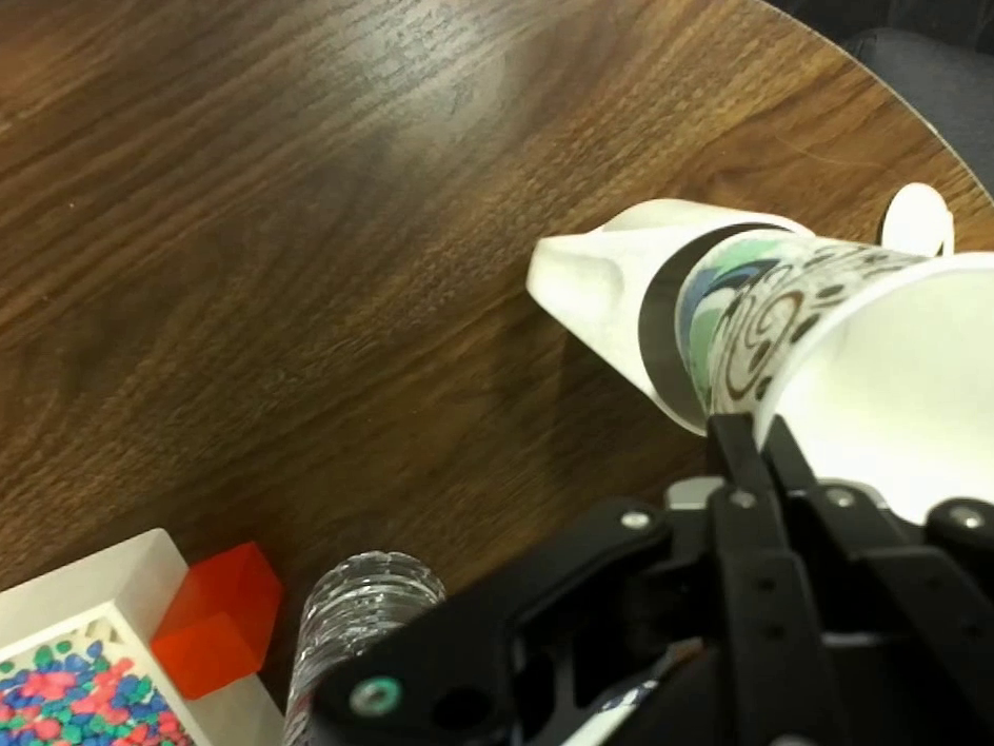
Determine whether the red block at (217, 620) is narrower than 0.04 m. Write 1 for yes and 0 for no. 0
